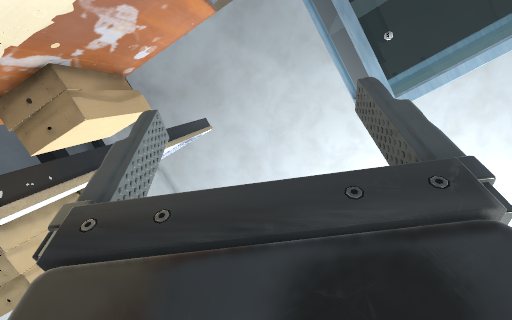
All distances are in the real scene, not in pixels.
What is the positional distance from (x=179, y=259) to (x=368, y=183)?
0.050 m

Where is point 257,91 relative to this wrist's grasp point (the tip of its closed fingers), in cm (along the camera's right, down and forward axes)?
(0.9, -40.9, 163.2)

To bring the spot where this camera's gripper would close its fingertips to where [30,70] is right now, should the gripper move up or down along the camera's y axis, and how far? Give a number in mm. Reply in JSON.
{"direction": "up", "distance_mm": 96}

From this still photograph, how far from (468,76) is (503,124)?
0.354 m

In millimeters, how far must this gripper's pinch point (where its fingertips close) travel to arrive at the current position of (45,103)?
396

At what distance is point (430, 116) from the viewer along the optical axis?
167.8 cm

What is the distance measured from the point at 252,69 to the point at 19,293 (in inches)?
61.68

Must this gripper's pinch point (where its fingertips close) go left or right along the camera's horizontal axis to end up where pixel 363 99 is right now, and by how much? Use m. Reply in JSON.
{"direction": "right", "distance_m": 0.054}

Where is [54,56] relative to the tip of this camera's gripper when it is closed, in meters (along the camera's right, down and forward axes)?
(-0.281, -0.115, 0.228)

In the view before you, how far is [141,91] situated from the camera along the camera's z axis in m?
1.907

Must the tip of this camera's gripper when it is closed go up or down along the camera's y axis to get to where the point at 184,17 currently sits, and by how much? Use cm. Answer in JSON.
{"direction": "up", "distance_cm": 22.0}

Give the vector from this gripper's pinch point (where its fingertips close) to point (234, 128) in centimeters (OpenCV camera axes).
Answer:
(-14.4, -18.1, 171.1)

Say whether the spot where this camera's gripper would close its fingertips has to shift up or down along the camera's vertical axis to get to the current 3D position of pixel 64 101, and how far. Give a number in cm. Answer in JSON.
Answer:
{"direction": "up", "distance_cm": 5.5}

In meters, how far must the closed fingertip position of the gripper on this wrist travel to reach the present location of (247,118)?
1.701

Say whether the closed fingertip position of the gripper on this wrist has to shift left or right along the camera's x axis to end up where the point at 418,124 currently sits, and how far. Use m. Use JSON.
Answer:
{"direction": "right", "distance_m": 0.063}

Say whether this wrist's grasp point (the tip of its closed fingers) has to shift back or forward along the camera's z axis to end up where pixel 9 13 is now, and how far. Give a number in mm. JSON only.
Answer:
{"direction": "forward", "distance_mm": 116}

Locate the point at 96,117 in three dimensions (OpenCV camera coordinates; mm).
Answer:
(-242, -65, 426)

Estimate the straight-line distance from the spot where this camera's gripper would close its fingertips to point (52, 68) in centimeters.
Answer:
38.5

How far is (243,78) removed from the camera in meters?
1.787

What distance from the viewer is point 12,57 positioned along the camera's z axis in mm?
344
